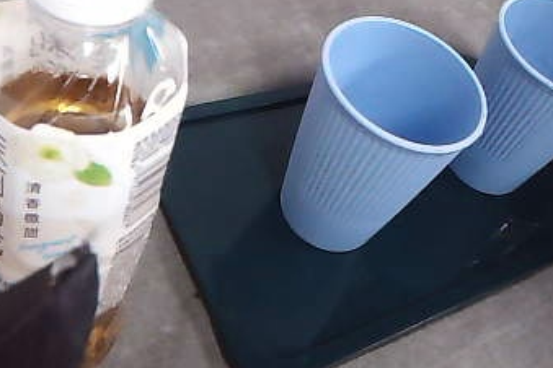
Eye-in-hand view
If the blue cup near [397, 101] were pushed to the left in the image, would it end up nearer the photo's centre?
=> yes
The blue cup would linger in the frame longest under a pan in which direction, right or left?
=> right
